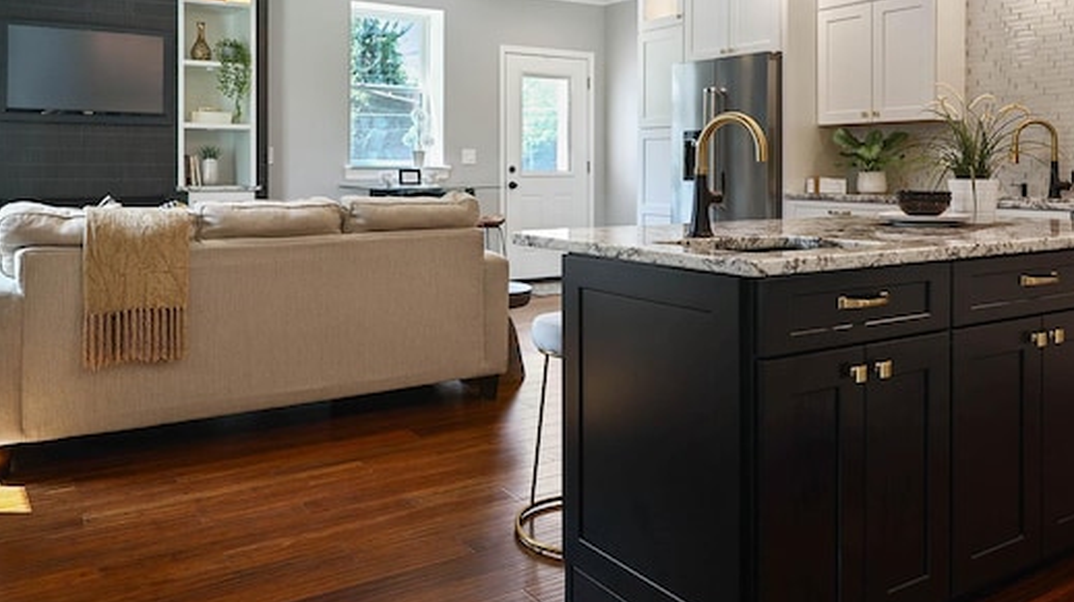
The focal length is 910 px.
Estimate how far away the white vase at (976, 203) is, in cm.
281.6
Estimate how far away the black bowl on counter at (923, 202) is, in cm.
278.9
